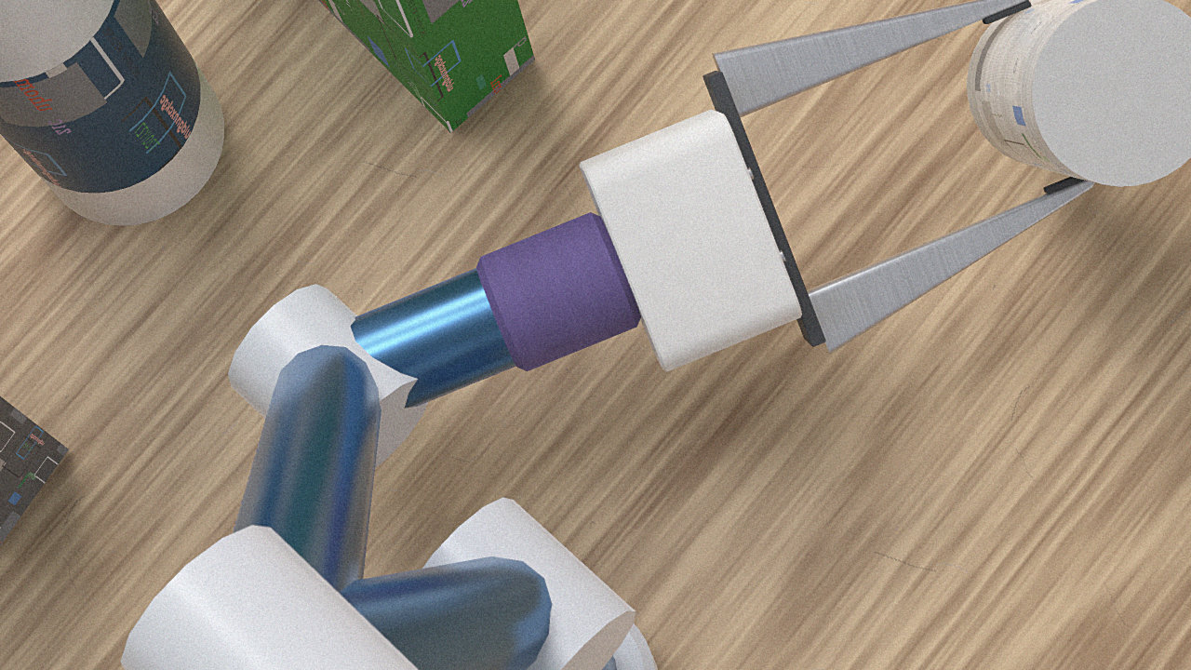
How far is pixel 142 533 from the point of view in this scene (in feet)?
3.02

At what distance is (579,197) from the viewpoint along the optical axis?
0.95 meters

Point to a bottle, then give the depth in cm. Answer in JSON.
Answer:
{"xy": [1087, 88], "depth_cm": 74.8}

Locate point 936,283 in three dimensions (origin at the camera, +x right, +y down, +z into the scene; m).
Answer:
(0.134, -0.020, 0.824)

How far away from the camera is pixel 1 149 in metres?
0.99

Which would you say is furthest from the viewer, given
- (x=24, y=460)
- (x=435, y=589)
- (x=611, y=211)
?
(x=24, y=460)

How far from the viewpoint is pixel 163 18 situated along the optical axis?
0.90 meters

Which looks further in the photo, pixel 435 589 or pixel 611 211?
pixel 611 211

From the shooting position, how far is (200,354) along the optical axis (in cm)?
94.6

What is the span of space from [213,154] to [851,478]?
32.8cm

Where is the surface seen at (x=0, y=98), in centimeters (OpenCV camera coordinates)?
(-23.8, -9.5, 83.9)

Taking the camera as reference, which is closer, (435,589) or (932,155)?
(435,589)

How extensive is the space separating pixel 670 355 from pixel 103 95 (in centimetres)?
26.0

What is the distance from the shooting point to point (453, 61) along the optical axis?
91.7cm

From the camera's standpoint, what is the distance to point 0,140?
39.00 inches

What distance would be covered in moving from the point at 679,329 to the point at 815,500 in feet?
0.45

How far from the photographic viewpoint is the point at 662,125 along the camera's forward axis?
0.96 m

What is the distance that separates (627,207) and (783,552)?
18.5cm
